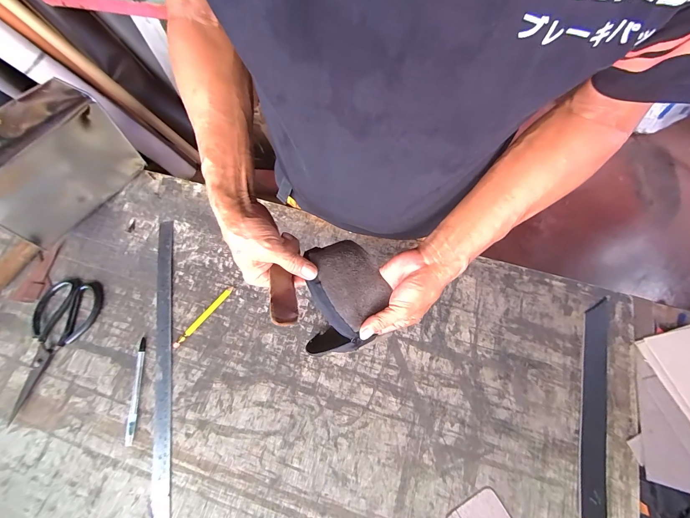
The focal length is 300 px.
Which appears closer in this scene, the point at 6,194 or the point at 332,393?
the point at 332,393

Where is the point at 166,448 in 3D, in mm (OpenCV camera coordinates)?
(-258, 275, 429)

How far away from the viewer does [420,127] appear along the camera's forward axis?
23.2 cm

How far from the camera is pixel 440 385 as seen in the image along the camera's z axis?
1.445 feet

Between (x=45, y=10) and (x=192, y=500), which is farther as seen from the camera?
(x=45, y=10)

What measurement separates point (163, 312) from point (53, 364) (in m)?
0.19

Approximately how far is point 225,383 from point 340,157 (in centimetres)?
38.6

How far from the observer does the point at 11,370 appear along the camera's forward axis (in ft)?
1.59

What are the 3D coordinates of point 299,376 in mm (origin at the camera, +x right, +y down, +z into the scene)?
(-70, 180, 455)

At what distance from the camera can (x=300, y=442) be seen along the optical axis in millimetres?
425

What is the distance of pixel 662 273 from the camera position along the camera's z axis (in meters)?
1.41

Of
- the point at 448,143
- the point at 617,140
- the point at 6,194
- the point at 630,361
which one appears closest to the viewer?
the point at 448,143

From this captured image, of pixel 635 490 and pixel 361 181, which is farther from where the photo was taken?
pixel 635 490

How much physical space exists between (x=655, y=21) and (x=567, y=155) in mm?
144

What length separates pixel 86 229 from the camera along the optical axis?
0.56 m

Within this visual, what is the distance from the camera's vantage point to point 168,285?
1.681 ft

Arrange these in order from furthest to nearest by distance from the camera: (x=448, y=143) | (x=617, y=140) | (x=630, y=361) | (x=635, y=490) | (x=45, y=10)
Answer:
1. (x=45, y=10)
2. (x=630, y=361)
3. (x=635, y=490)
4. (x=617, y=140)
5. (x=448, y=143)

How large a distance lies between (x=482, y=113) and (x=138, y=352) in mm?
564

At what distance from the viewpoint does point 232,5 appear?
0.21 m

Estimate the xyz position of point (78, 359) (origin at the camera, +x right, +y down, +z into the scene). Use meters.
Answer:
(-0.433, 0.163, 0.482)

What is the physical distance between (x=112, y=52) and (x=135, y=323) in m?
1.40

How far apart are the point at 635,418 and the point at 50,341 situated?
0.90 m

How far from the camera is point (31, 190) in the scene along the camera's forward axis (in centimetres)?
53.0
